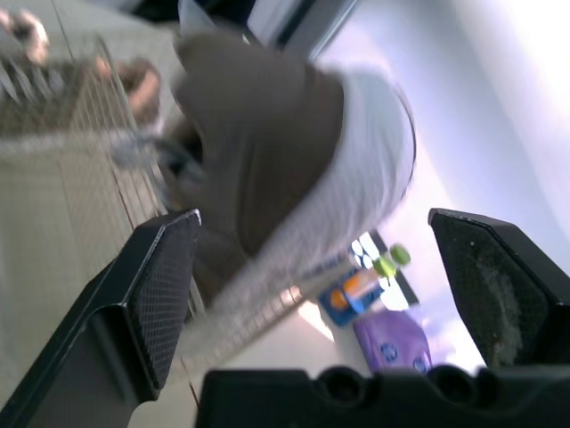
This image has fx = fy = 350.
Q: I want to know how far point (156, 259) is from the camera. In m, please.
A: Around 0.071m.
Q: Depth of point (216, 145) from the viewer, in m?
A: Around 0.147m.
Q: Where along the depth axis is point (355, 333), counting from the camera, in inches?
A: Around 19.7in.
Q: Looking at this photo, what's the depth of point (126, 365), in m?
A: Around 0.065m.
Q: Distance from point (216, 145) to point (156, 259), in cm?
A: Around 8.4cm.
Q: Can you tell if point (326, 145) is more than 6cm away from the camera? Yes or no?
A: Yes.
